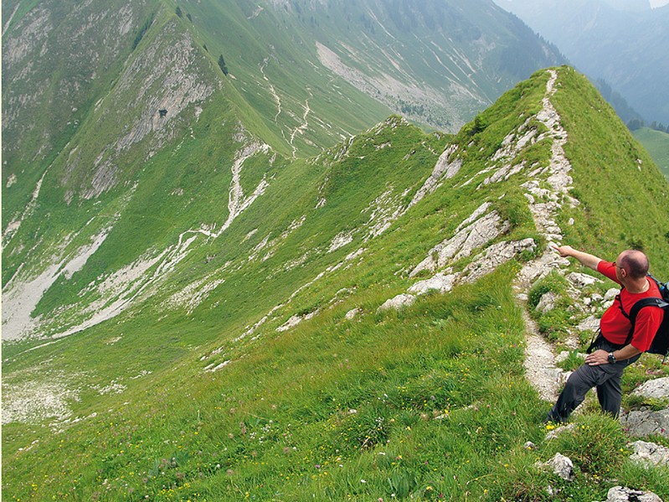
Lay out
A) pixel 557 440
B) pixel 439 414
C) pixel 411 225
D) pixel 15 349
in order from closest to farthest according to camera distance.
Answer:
pixel 557 440 < pixel 439 414 < pixel 411 225 < pixel 15 349

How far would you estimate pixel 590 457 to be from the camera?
521cm

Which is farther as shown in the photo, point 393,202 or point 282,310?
point 393,202

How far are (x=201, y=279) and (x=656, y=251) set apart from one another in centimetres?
6156

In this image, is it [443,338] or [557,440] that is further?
[443,338]

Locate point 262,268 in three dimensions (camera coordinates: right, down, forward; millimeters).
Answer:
(-10600, 2597, 51387)

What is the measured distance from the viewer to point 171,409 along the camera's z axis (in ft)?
48.4

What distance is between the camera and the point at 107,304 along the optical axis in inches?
3130

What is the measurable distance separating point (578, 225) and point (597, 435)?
1378 centimetres

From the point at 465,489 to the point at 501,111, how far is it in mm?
37215

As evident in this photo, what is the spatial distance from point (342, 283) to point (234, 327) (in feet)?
71.4

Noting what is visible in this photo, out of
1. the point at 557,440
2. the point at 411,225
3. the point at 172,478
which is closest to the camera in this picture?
the point at 557,440

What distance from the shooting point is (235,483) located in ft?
24.8

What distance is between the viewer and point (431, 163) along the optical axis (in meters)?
47.5

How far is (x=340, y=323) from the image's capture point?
14.8 metres

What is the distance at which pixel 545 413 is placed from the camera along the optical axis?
662 centimetres

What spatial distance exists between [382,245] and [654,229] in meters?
17.4

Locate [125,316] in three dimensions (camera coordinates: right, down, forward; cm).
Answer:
(-3980, 1243, 6642)

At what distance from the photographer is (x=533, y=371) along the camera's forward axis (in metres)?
8.06

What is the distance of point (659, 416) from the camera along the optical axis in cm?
599

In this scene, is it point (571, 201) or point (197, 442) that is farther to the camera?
point (571, 201)

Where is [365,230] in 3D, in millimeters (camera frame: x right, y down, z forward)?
(3650, -2461, 41153)

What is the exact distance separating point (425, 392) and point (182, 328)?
50739mm
